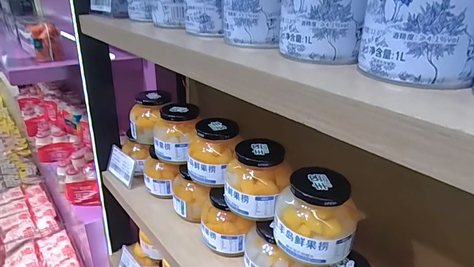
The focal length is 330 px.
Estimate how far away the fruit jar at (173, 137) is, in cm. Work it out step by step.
Opposite edges: (182, 103), (165, 162)
Actual size ≈ 10.3 cm
Apparent size = √((182 - 165)² + (162 - 103)²) = 61 px
Distance = focal length · actual size / apparent size = 330 · 10.3 / 61 = 55.7 cm
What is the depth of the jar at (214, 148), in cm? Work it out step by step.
Opposite edges: (214, 117), (214, 186)
Actual size ≈ 10.5 cm
Apparent size = 186 - 117 = 69 px
Distance = focal length · actual size / apparent size = 330 · 10.5 / 69 = 50.2 cm
